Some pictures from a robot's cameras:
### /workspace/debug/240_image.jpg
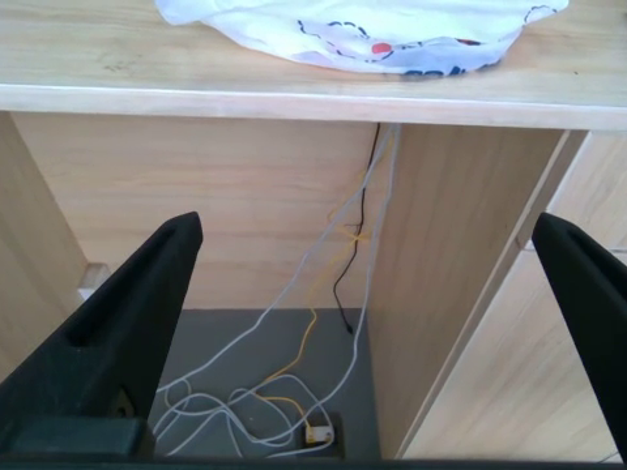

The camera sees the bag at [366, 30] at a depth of 28.5 centimetres.
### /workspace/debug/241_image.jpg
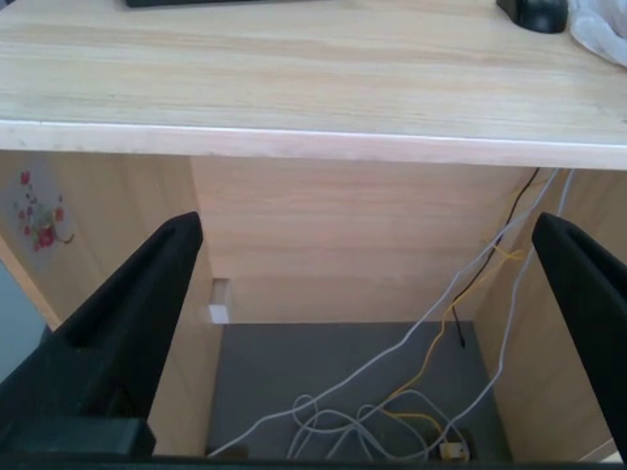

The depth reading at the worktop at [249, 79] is 28.7 centimetres.
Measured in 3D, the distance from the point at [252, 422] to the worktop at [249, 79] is 93.9 centimetres.
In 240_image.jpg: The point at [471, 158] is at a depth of 49.0 centimetres.
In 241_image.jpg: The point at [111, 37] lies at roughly 31.9 centimetres from the camera.
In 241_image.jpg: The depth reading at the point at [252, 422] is 103.6 centimetres.
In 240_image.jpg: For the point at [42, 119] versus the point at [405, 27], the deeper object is the point at [42, 119].
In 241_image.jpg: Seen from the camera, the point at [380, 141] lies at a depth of 24.8 centimetres.
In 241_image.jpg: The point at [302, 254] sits 100.7 centimetres from the camera.
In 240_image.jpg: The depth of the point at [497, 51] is 30.7 centimetres.
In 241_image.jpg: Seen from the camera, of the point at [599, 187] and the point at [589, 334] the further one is the point at [599, 187].
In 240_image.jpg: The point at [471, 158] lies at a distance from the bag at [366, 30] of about 25.8 centimetres.
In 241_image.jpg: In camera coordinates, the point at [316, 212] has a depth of 91.4 centimetres.
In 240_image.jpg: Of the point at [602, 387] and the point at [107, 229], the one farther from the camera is the point at [107, 229].
